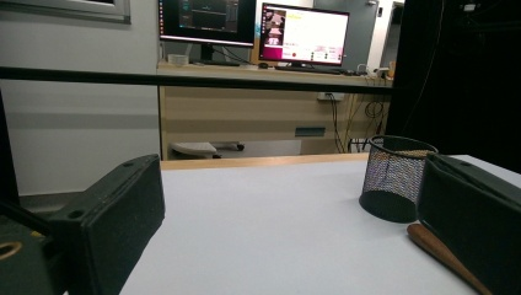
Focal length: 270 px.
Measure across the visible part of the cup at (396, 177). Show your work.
Real size ~ 12.5 cm
Endpoints: (388, 220), (404, 138)
Size in the image = sqrt((404 - 388)**2 + (220 - 138)**2) = 84 px
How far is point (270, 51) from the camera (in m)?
1.80
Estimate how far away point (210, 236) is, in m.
0.30
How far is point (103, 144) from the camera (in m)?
1.34
